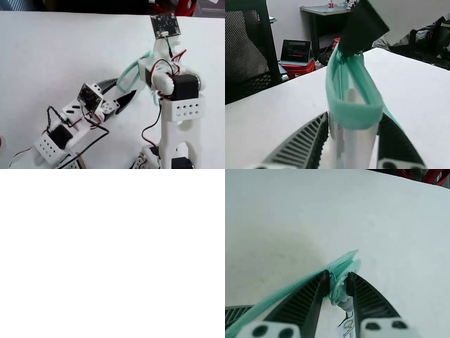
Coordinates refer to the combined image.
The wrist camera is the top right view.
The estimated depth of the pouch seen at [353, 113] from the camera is 9.6 centimetres.
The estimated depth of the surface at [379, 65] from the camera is 54.6 centimetres.
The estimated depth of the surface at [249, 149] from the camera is 28.9 centimetres.
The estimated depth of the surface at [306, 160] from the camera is 8.2 centimetres.
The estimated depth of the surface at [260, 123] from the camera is 34.0 centimetres.
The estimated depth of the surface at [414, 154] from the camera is 8.6 centimetres.
